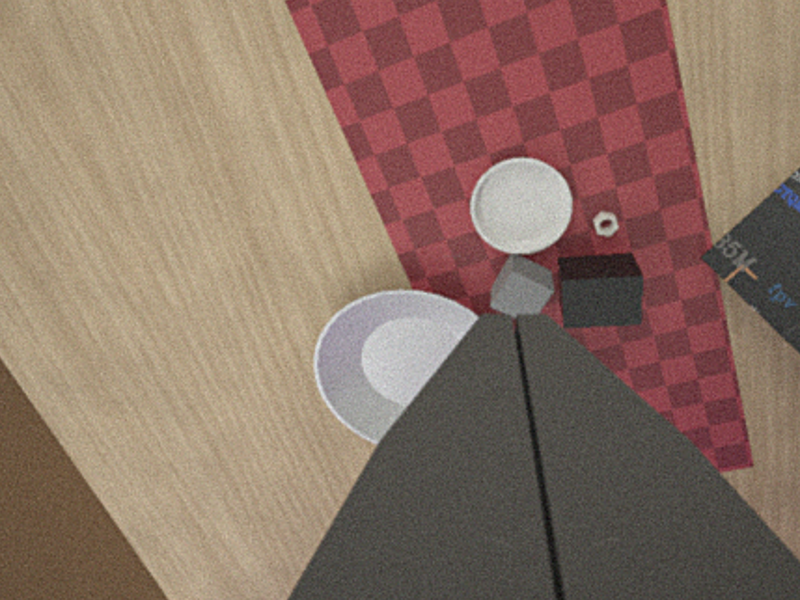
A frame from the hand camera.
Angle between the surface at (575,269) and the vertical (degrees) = 0 deg
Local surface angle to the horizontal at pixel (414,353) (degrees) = 0 deg
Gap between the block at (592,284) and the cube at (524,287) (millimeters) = 6 mm
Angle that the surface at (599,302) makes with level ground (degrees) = 0 deg
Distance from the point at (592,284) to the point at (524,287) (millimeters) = 51 mm
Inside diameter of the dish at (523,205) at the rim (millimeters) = 73 mm
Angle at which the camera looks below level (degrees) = 59 deg
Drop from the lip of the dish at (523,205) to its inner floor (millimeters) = 9 mm
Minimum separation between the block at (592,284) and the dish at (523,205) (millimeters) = 18 mm
